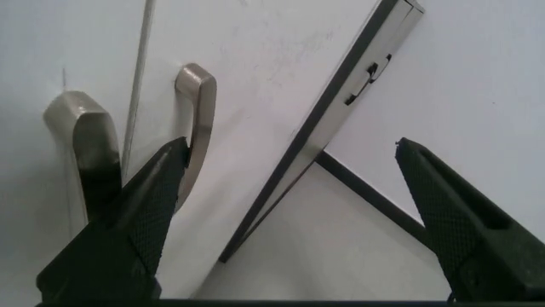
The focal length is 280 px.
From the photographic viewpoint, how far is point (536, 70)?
0.642m

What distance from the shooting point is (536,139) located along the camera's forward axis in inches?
27.69

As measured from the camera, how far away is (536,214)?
0.769 m

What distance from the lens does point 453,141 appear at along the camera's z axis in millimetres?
783
